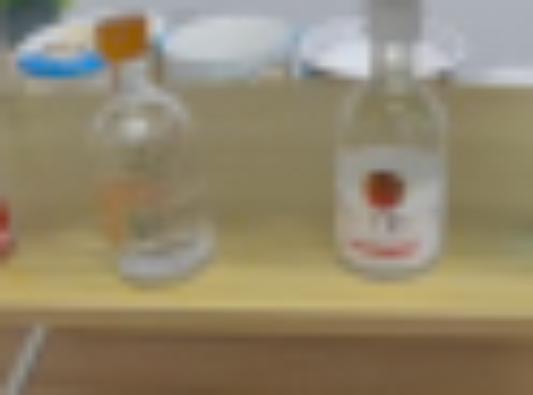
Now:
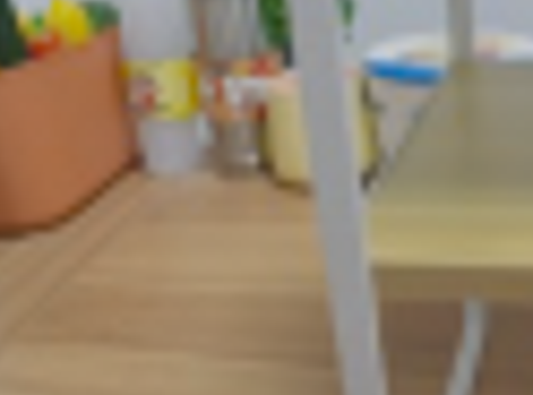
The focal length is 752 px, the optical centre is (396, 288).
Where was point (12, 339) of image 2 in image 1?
out of view
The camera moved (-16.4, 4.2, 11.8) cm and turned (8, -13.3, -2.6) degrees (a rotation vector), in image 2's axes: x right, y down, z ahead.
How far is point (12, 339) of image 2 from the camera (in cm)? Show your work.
Same point in image 1: out of view, so can't triangulate
Depth by eye ≈ 47.1 cm
